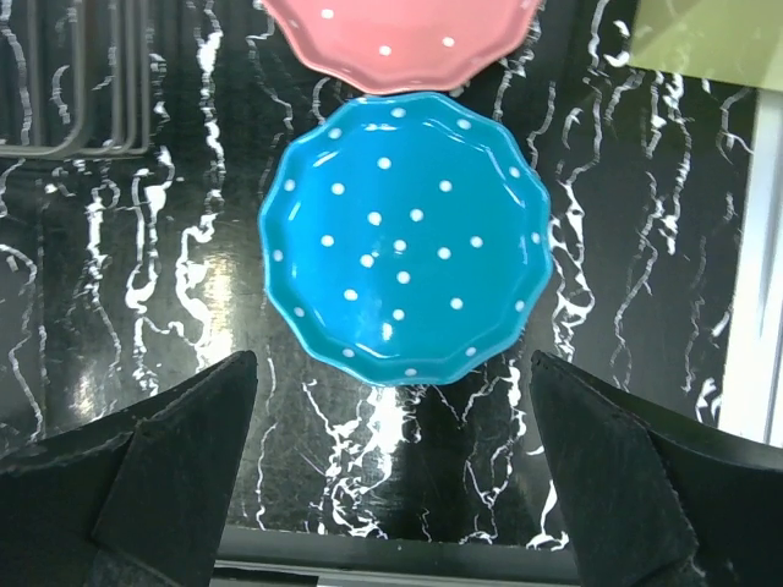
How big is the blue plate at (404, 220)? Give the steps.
Physical size ~ 19.2 cm
Edges: (399, 96), (411, 383)
Apparent size = sqrt((411 - 399)**2 + (383 - 96)**2) = 287 px
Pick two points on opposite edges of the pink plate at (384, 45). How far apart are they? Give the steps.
Physical size ~ 14.7 cm
Edges: (293, 47), (515, 47)
Apparent size = 515 - 293 = 222 px
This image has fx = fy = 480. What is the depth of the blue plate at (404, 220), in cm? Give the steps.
Depth = focal length * physical size / apparent size = 480 * 19.2 / 287 = 32.1 cm
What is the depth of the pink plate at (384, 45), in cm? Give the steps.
Depth = focal length * physical size / apparent size = 480 * 14.7 / 222 = 31.8 cm
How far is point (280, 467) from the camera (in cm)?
36.8
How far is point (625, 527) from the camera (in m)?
0.09
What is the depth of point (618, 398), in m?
0.10
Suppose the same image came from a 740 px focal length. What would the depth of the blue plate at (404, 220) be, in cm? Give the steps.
Depth = focal length * physical size / apparent size = 740 * 19.2 / 287 = 49.5 cm
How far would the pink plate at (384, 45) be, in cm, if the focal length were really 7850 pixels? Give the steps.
Depth = focal length * physical size / apparent size = 7850 * 14.7 / 222 = 519.8 cm
